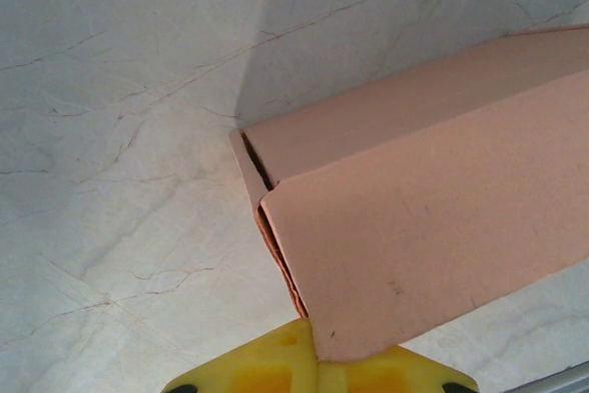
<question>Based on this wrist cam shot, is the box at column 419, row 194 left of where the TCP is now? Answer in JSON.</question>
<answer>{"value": false}</answer>
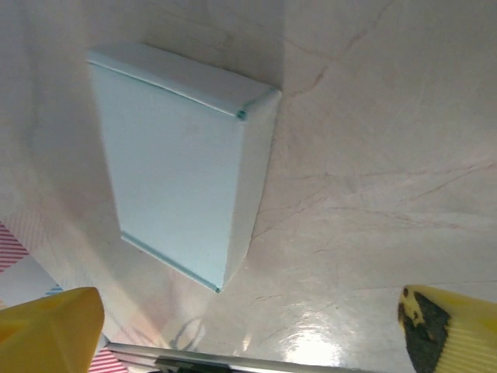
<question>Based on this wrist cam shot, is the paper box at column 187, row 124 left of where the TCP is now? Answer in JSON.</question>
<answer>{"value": true}</answer>
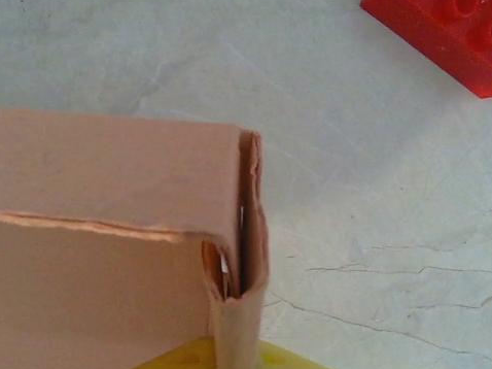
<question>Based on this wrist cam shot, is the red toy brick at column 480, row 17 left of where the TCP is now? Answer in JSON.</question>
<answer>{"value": false}</answer>
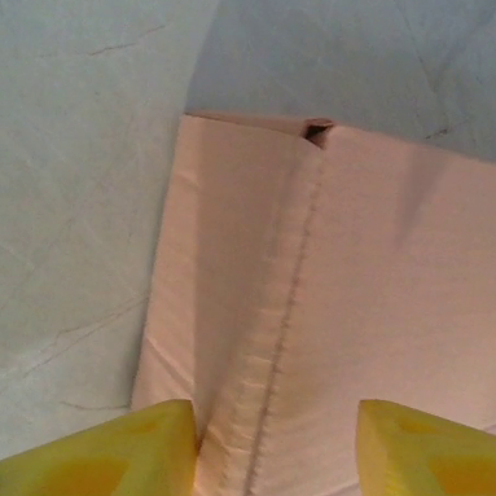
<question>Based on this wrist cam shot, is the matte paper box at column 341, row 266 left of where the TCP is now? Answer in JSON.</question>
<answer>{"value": false}</answer>
